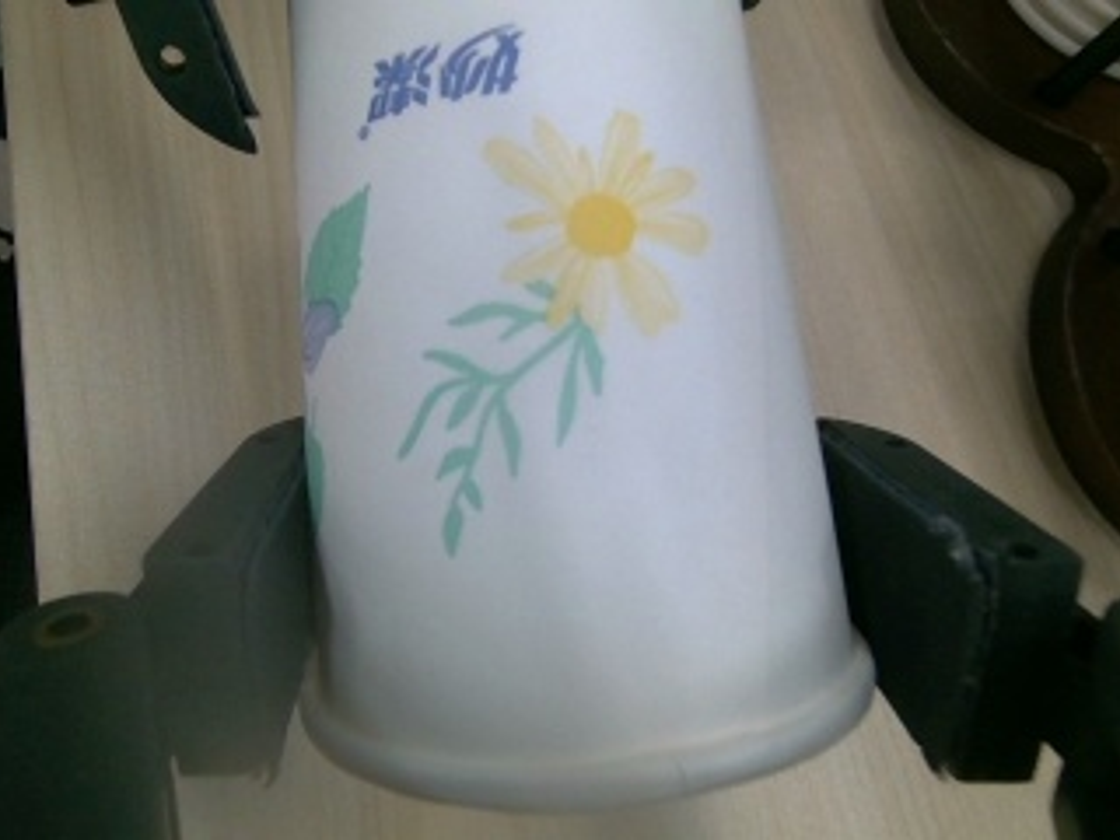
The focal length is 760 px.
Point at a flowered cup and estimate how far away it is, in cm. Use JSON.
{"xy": [593, 652], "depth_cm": 5.4}
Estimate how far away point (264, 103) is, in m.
0.174
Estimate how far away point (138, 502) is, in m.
0.151
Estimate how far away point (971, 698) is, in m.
0.062
